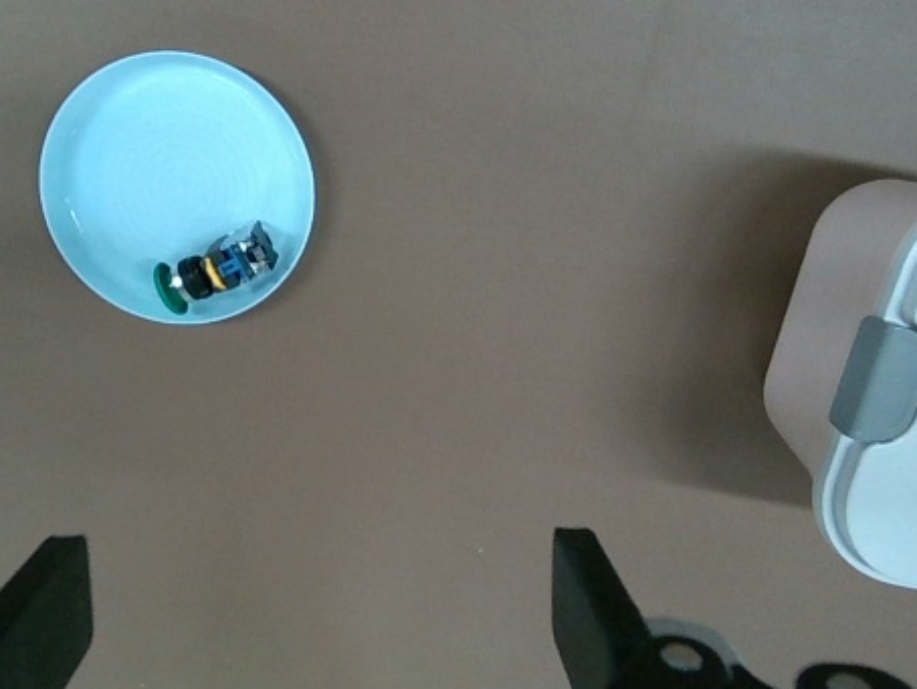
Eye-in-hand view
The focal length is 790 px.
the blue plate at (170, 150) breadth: 0.184 m
